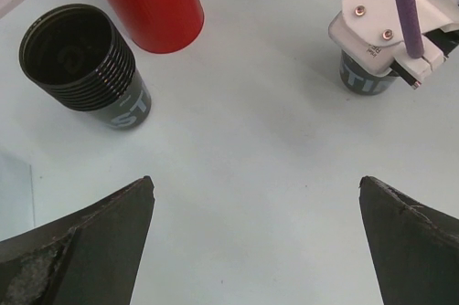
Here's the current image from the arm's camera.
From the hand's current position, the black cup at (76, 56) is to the left.
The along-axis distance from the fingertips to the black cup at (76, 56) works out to 23.2 centimetres.
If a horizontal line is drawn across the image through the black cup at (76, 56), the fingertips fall below it.
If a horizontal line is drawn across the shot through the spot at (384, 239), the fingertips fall above it.
